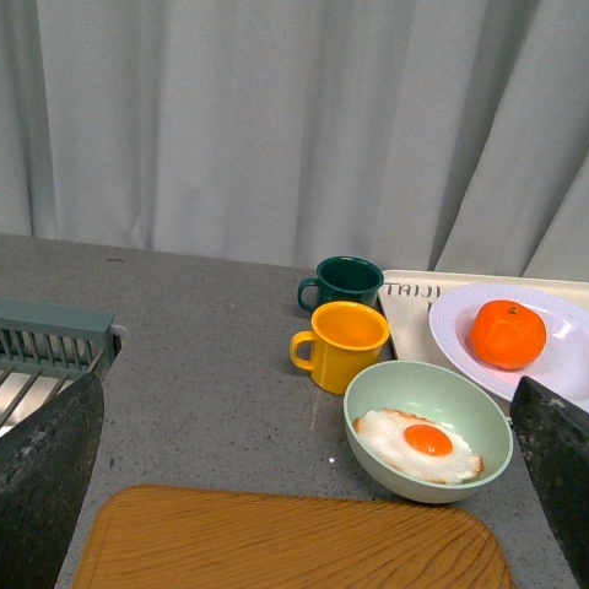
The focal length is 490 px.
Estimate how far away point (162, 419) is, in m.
0.451
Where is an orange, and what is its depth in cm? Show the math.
Location: (508, 336)
Edges: (493, 364), (523, 305)
Size in the image = sqrt((523 - 493)^2 + (364 - 305)^2) = 66 px
Actual size ≈ 7.3 cm
Depth = focal length * actual size / size in the image = 490 * 7.3 / 66 = 54.2 cm
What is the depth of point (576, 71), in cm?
52.8
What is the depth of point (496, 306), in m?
0.534
